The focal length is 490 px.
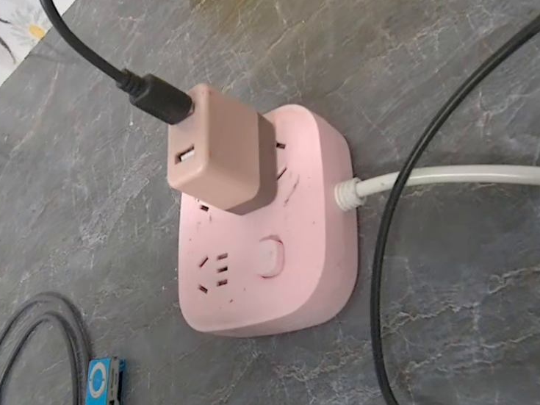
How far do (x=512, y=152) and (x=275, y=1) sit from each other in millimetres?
178

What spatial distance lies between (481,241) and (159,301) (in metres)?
0.20

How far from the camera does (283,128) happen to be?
0.791 ft

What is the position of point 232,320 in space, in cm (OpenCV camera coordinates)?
(-1.8, 5.3, 23.0)

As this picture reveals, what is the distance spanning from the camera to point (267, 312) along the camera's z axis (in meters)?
0.22

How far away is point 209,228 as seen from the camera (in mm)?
257

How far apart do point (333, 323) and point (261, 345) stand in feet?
0.15

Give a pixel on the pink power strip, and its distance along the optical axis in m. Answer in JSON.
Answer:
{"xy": [262, 257], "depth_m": 0.223}

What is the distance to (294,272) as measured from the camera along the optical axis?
212mm

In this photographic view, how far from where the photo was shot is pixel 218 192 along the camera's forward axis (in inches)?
8.60

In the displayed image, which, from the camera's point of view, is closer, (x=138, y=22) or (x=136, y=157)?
(x=136, y=157)

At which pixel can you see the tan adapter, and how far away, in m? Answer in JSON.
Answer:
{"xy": [217, 158], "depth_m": 0.206}

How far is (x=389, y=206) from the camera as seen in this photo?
0.712ft

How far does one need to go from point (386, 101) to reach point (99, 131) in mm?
292

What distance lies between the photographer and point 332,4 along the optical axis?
28.6cm

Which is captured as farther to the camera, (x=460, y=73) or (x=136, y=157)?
(x=136, y=157)

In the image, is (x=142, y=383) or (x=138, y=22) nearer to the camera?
(x=142, y=383)

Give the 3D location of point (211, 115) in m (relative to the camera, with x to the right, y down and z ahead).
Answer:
(-0.024, -0.032, 0.211)

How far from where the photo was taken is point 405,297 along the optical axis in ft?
0.68
